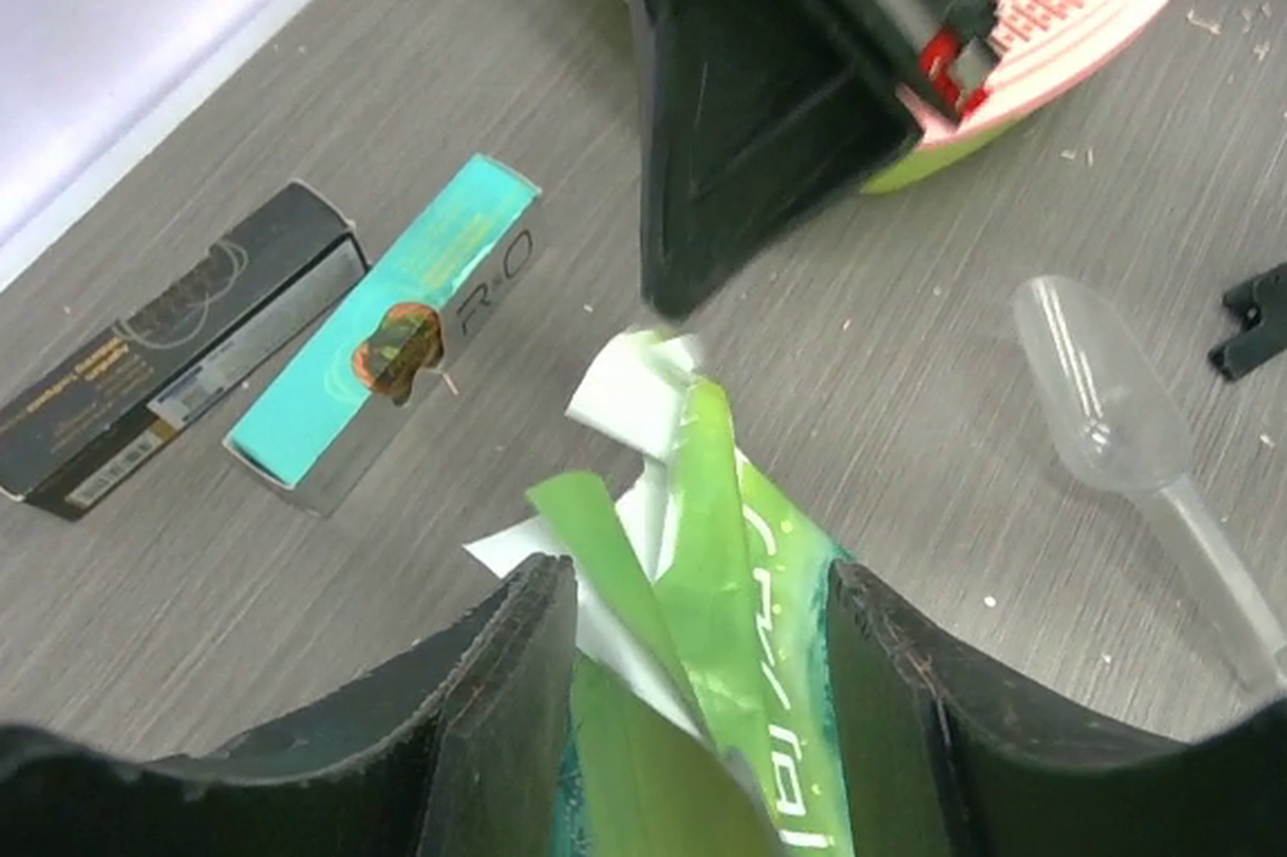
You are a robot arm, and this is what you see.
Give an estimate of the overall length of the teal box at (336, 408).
18.8 centimeters.

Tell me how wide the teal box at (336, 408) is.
5.5 centimeters.

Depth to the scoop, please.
44.1 centimeters.

